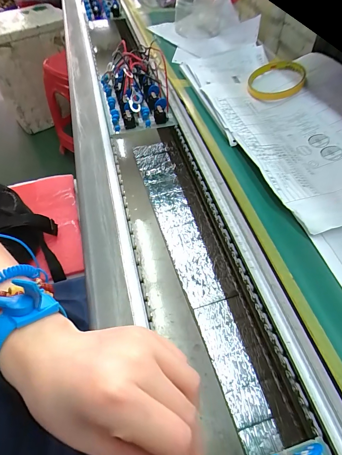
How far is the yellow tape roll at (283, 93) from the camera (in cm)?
41.4
